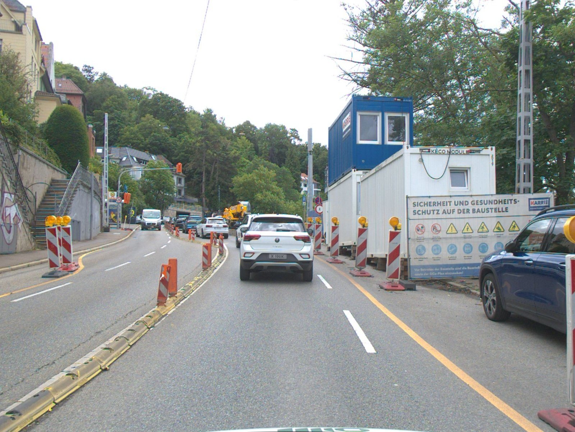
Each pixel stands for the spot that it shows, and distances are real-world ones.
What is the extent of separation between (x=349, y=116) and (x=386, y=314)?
607 inches

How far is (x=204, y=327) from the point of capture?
8119mm

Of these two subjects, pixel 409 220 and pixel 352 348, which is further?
pixel 409 220

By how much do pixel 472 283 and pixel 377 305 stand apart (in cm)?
423

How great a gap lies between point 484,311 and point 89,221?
30287 mm

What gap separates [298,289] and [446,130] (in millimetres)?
17318

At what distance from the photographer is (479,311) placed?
9.77 metres

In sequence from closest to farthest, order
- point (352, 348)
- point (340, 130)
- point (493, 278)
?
point (352, 348) → point (493, 278) → point (340, 130)

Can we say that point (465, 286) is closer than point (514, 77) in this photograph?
Yes

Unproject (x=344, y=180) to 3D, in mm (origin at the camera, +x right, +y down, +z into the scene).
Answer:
(2412, -1436, 24309)

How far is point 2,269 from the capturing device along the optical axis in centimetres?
1696

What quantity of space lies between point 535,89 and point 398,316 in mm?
12251

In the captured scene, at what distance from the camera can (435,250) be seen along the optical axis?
13.0m

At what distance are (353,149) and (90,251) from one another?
12756 millimetres

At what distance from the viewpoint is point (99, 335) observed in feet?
24.9

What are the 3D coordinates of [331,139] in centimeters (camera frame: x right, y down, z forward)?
(212, -354, 2815)

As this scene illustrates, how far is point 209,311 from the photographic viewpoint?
941cm

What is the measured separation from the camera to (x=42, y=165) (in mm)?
30288

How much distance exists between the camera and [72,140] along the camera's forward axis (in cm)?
3796

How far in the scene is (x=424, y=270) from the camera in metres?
13.0

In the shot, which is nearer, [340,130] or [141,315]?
[141,315]

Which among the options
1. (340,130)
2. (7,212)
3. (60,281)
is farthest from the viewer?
(340,130)

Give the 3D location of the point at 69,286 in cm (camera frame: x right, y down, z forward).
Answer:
(-495, 153, 1325)
